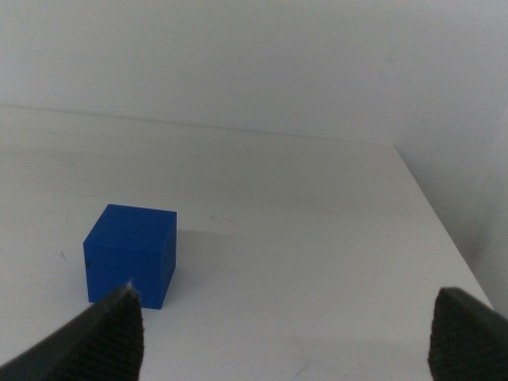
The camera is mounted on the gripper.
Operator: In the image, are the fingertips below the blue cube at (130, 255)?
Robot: Yes.
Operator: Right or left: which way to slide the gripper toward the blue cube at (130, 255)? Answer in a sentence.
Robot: Compared with the jaws, the blue cube at (130, 255) is off to the left.
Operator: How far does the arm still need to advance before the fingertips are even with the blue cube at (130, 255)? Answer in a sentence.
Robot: Measured along the approach axis, the fingertips are short of the blue cube at (130, 255) by 18.0 centimetres.
